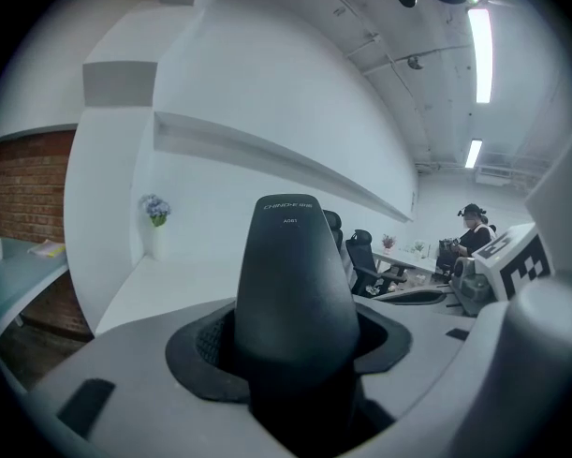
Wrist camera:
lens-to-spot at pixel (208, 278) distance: 0.76 meters
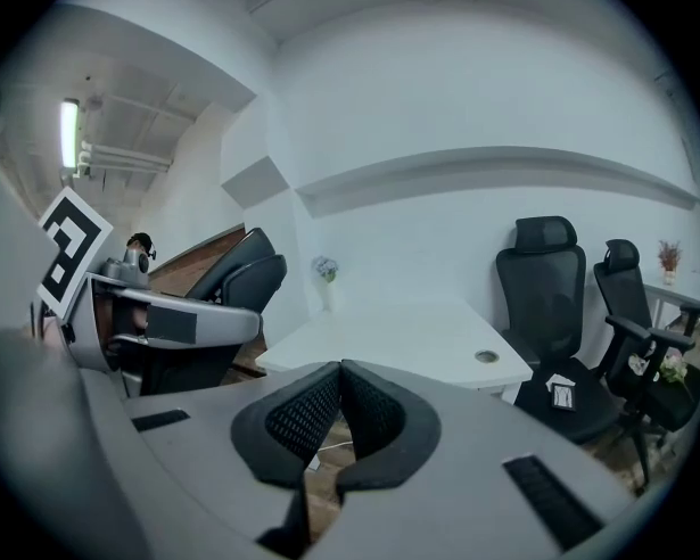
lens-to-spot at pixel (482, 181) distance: 0.69 meters
